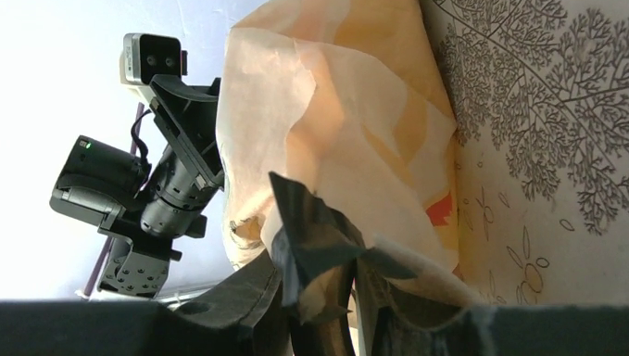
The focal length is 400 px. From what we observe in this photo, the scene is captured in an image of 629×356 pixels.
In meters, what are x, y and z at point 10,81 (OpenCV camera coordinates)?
(-0.471, -0.150, 0.634)

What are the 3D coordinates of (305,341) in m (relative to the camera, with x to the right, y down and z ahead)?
(-0.002, 0.037, 0.091)

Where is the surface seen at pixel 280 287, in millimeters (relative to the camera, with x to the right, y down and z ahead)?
(-8, 24, 89)

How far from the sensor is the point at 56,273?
0.83m

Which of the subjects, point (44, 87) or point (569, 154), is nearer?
point (569, 154)

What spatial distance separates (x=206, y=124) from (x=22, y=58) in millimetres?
500

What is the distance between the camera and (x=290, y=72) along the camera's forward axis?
5.68 inches

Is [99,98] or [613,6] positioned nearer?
[613,6]

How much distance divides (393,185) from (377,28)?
0.07 metres

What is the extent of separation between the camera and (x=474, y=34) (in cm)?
14.1

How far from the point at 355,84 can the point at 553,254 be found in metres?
0.08

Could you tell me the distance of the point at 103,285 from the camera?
0.40m

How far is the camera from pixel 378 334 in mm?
77

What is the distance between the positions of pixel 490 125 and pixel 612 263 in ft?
0.21

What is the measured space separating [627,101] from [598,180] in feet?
0.07

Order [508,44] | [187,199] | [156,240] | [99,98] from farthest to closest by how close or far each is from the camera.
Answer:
[99,98] > [156,240] > [187,199] > [508,44]

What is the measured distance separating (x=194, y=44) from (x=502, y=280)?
0.60 metres

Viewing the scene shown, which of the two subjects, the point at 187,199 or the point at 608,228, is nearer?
the point at 608,228

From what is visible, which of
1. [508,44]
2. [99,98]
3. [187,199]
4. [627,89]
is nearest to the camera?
[627,89]

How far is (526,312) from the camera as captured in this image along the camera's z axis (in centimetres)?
3.2

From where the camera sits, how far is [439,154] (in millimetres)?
160

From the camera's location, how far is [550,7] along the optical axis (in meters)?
0.10

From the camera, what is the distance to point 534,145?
11.4 centimetres
